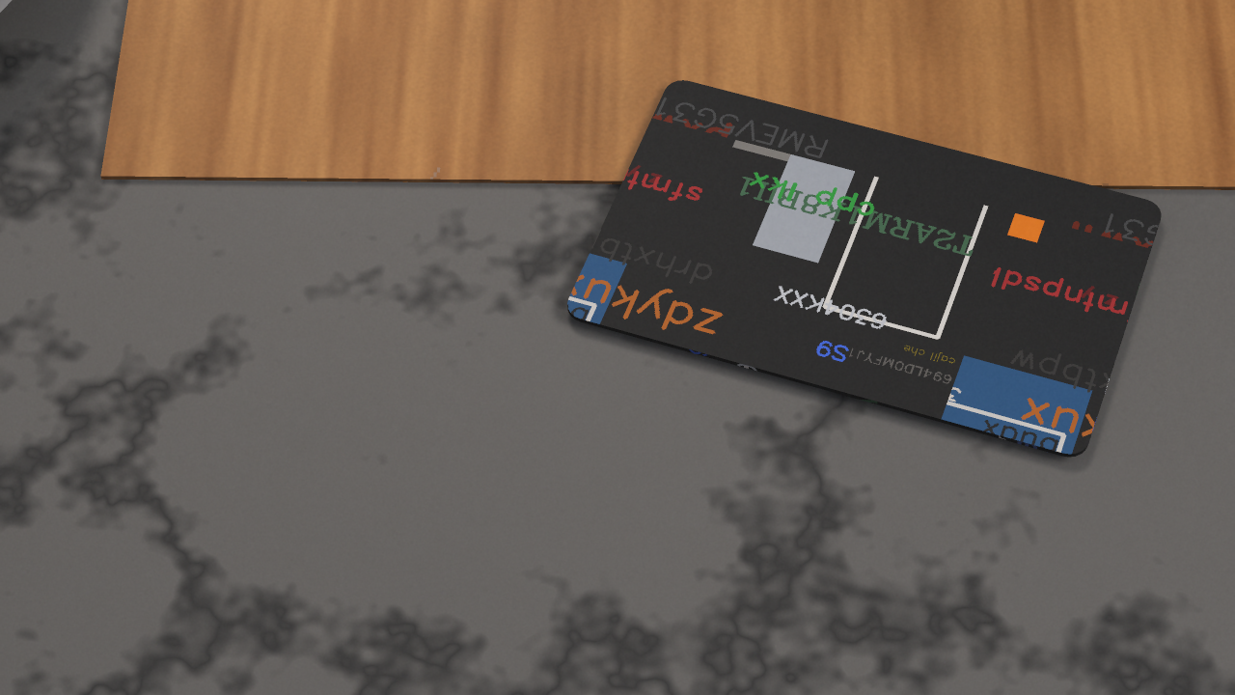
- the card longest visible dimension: 8.6 cm
